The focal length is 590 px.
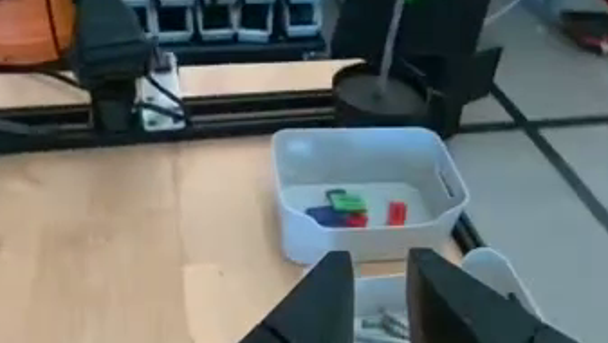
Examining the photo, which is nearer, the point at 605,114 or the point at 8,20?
the point at 8,20

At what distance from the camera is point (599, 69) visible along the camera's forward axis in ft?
9.270

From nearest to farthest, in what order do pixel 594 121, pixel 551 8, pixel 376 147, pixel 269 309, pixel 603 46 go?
pixel 269 309
pixel 376 147
pixel 594 121
pixel 603 46
pixel 551 8

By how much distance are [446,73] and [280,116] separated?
4.113 feet

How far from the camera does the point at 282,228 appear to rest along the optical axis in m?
0.598

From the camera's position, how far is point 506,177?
6.860 feet

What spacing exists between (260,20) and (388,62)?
183.0 cm

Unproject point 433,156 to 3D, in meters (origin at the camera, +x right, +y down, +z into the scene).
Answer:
(0.151, -0.018, 0.675)

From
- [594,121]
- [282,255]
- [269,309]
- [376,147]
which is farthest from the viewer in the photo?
[594,121]

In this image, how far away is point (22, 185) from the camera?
2.191ft

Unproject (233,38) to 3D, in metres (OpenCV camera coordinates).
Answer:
(-0.292, -0.554, 2.451)

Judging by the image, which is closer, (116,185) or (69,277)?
(69,277)

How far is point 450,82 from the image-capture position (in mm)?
1937

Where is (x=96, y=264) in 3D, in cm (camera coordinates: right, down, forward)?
(-20.7, 9.3, 58.8)

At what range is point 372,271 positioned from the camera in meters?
0.609

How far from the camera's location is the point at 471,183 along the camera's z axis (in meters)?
2.056

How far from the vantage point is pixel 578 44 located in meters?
3.011

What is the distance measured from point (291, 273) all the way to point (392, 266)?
10.8 centimetres

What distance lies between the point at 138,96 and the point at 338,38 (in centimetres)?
161.7

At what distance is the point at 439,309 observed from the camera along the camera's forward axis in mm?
83

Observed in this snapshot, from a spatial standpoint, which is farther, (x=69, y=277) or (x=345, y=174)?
(x=345, y=174)

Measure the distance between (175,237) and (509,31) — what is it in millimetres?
2864

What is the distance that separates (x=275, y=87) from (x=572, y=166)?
170.2 cm
